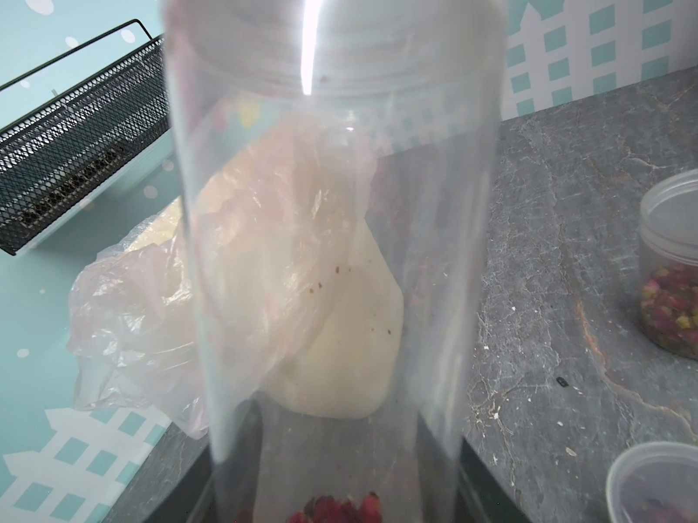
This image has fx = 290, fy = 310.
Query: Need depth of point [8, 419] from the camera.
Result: Point [8, 419] sits about 15.7in away.
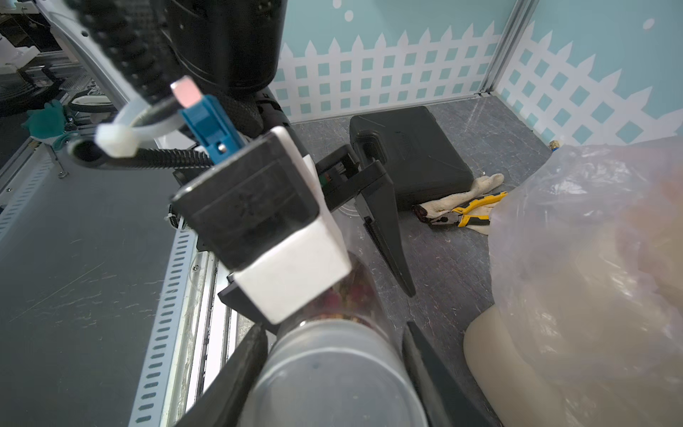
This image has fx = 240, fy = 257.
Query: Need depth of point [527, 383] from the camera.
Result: Point [527, 383] sits about 8.6in away.
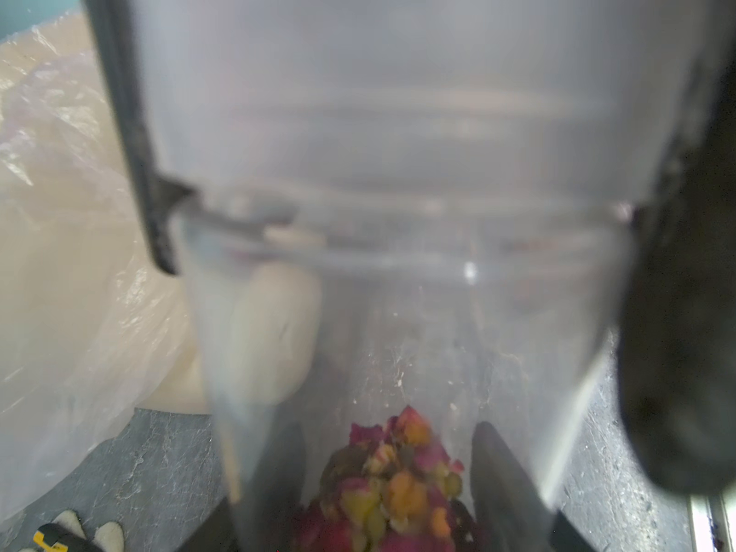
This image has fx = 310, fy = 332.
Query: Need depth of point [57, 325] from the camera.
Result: Point [57, 325] sits about 4.5in away.
